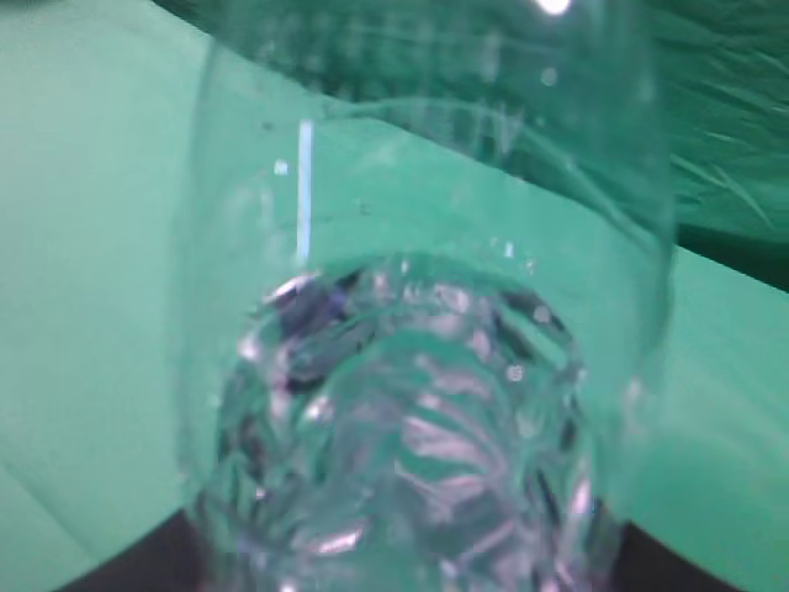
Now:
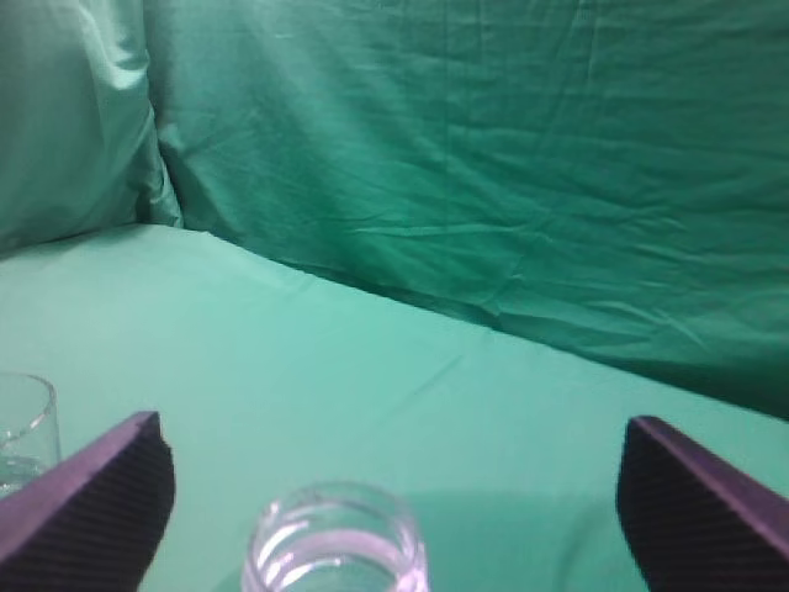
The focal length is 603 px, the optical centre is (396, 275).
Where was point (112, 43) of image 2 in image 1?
out of view
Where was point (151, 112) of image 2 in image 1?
out of view
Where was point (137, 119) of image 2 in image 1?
out of view
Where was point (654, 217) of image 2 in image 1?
[747, 49]
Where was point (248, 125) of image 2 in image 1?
out of view
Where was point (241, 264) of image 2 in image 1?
[192, 54]
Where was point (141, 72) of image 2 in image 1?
out of view
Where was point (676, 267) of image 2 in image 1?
[758, 118]
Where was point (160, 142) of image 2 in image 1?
out of view
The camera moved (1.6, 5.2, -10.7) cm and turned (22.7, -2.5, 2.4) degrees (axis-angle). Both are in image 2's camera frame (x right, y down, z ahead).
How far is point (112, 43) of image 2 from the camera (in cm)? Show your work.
In image 1: out of view, so can't triangulate
Estimated depth ≈ 76.0 cm
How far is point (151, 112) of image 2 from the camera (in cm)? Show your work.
In image 1: out of view, so can't triangulate
Estimated depth ≈ 83.4 cm
